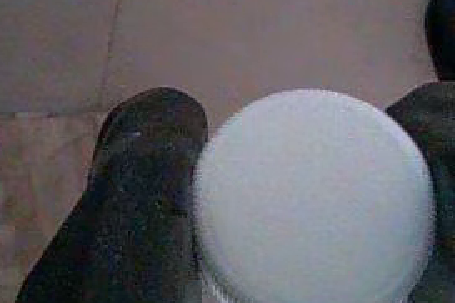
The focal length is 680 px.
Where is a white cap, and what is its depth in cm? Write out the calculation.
Location: (314, 193)
Edge pixels: (195, 218), (434, 218)
Size in pixels = 434 - 195 = 239 px
True size ~ 2.7 cm
Depth = focal length * true size / size in pixels = 680 * 2.7 / 239 = 7.7 cm
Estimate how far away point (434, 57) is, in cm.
64.0
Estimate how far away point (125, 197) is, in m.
0.073
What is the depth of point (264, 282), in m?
0.073
